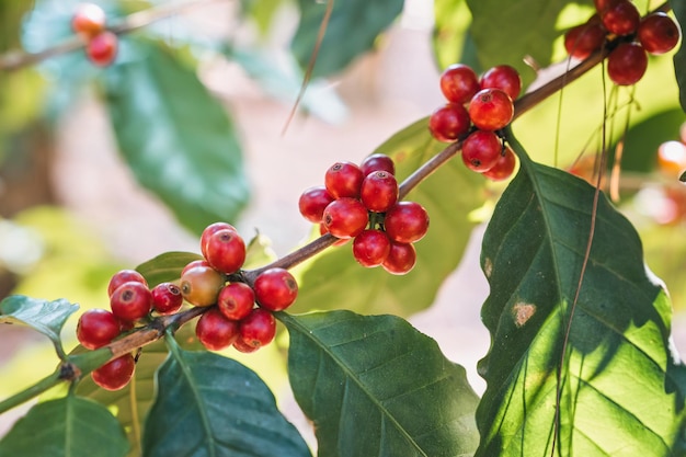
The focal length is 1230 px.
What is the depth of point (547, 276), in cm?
38.9
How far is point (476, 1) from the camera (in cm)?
44.2
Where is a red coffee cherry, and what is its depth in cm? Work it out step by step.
Pixel: (275, 289)
Opposite edges: (253, 287), (297, 290)
Apparent span = √((297 - 253)² + (290 - 287)²) = 44 px
Actual span ≈ 1.4 cm
Distance from the camera = focal length × actual span / apparent span = 1230 × 1.4 / 44 = 39.1 cm
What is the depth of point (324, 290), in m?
0.485
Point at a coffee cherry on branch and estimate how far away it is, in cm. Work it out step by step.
Pixel: (202, 285)
Opposite edges: (181, 290), (224, 280)
Apparent span = √((224 - 181)² + (290 - 280)²) = 44 px
Actual span ≈ 1.3 cm
Distance from the camera = focal length × actual span / apparent span = 1230 × 1.3 / 44 = 36.3 cm
